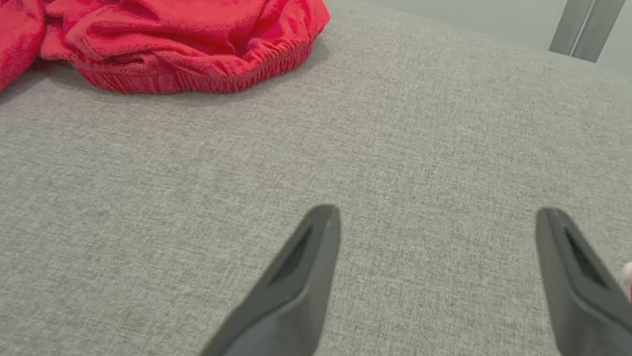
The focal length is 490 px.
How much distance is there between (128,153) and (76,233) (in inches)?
1.88

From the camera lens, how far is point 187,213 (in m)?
0.214

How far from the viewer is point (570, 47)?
651mm

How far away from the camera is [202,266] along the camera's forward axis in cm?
19.5

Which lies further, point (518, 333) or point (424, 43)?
point (424, 43)

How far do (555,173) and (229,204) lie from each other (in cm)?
16.3

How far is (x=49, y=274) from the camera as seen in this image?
194mm

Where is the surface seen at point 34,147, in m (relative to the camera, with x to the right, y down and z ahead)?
(-0.124, -0.013, 0.246)

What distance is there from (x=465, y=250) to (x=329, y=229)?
0.393 ft

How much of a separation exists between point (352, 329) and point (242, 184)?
3.36 inches

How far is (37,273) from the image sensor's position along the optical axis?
194mm

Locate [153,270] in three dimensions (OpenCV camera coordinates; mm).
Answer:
(-58, 34, 194)

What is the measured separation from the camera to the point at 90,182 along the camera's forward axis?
228 mm

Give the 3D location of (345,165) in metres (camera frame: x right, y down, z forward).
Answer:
(0.015, -0.006, 0.237)

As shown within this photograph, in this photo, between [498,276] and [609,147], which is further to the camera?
[609,147]

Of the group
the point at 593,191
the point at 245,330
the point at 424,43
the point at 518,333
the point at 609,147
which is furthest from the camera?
the point at 424,43

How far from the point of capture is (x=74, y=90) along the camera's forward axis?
11.14 inches

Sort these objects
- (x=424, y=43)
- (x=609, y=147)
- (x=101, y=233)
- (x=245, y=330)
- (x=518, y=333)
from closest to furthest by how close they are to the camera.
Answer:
1. (x=245, y=330)
2. (x=518, y=333)
3. (x=101, y=233)
4. (x=609, y=147)
5. (x=424, y=43)

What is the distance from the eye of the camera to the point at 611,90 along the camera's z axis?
326 mm

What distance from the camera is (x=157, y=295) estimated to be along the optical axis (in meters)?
0.186

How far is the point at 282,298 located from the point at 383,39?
29.4 cm

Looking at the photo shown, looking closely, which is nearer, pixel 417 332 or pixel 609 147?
pixel 417 332

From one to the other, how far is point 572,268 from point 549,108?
246mm
